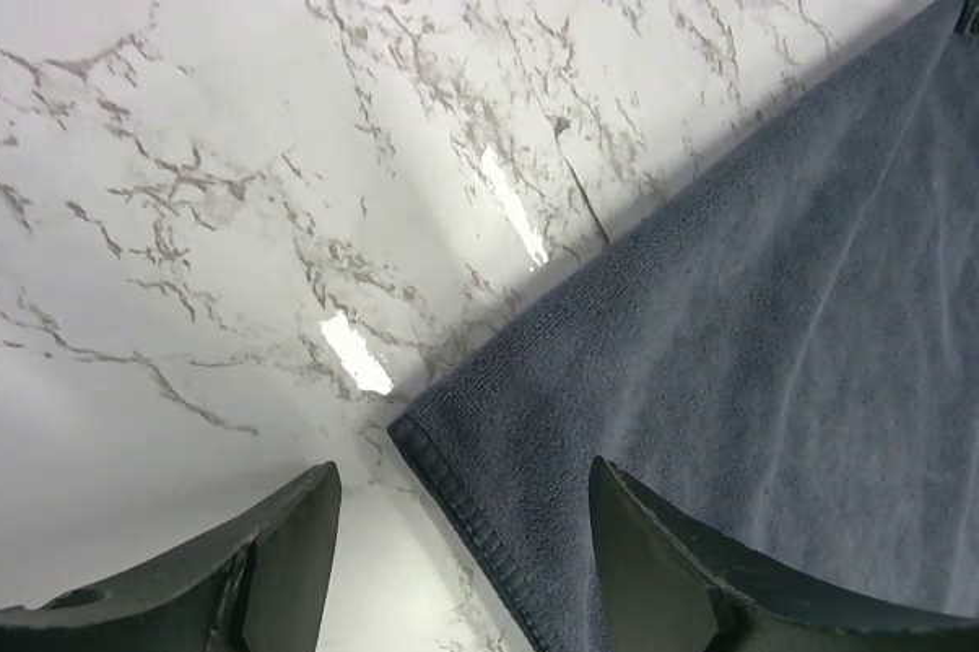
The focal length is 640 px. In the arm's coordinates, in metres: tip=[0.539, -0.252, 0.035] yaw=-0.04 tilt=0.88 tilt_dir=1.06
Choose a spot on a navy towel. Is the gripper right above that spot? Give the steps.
Navy towel: at (768, 353)
Spot straight below the gripper: (441, 463)
Gap right in the picture: about 0.128 m
Gap up in the picture: about 0.023 m
Picture right, in the arm's axes = (cos(yaw), sin(yaw)) = (cos(-0.04), sin(-0.04)) = (0.999, -0.040)
Picture up, in the arm's axes = (-sin(yaw), cos(yaw)) = (0.040, 0.999)
Move = gap right * picture right + gap up * picture up = 0.128 * (0.999, -0.040) + 0.023 * (0.040, 0.999) = (0.129, 0.018) m
Target = tip + move = (0.539, -0.252) + (0.129, 0.018) = (0.668, -0.234) m
Length of the move = sqrt(0.129^2 + 0.018^2) = 0.130 m
Lined up (within 0.02 m)? 0.130 >= 0.02, so no
